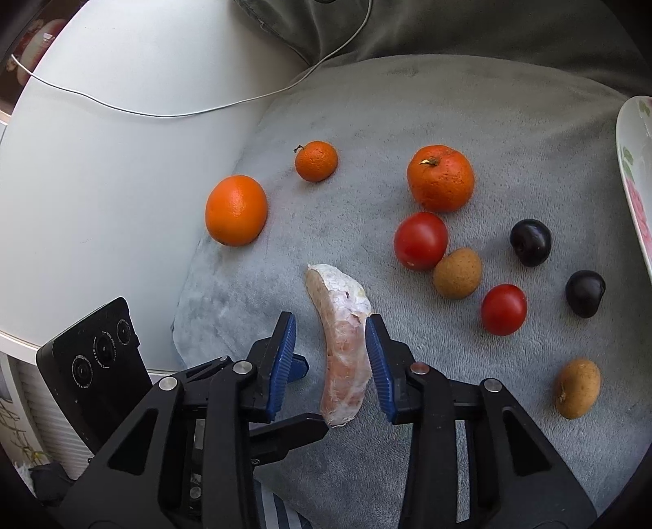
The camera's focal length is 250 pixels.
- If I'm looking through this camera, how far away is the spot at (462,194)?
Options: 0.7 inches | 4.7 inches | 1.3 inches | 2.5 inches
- 4.7 inches
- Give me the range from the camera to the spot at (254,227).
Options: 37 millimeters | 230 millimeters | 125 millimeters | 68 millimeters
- 230 millimeters
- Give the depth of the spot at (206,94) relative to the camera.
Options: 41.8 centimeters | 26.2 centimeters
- 26.2 centimeters
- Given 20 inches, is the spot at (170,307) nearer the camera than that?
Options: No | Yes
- Yes
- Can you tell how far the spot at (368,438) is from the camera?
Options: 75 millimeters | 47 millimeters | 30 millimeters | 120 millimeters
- 120 millimeters
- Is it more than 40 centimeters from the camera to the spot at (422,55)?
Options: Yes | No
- No
